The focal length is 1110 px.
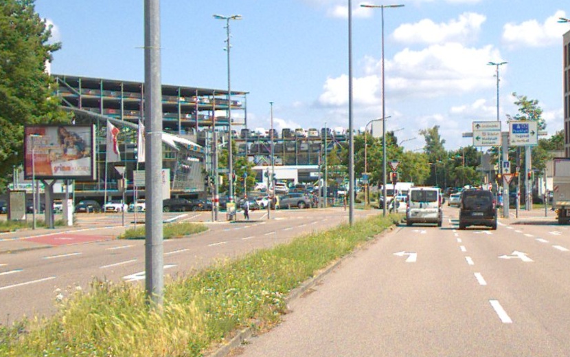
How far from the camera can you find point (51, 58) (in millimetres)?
72222

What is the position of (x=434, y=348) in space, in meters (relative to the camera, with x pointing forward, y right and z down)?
(11.16, 1.51, 1.64)

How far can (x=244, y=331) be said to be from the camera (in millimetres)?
11933

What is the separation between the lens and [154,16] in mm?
12036

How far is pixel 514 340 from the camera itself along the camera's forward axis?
38.6ft

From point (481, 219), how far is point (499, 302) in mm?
36658

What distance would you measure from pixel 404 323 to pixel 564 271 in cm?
1005

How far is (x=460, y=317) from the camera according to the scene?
1402cm

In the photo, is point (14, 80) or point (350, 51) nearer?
point (350, 51)

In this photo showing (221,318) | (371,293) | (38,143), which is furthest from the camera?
(38,143)

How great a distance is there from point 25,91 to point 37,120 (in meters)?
4.67

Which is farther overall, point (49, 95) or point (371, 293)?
point (49, 95)

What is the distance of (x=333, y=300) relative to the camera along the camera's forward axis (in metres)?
16.8

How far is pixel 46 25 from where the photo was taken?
73.5 m

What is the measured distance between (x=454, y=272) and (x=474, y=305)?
6919 millimetres

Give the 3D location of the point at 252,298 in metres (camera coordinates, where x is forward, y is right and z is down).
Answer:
(14.04, -0.40, 1.44)

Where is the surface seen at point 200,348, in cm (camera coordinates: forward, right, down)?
(997, -74, 143)

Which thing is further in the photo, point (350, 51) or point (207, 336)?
point (350, 51)

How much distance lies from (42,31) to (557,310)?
2452 inches

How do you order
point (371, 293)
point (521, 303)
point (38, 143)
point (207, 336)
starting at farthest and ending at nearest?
point (38, 143)
point (371, 293)
point (521, 303)
point (207, 336)

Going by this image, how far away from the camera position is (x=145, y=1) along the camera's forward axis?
12.0 metres

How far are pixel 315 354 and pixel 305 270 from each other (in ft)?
29.2

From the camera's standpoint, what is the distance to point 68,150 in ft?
201
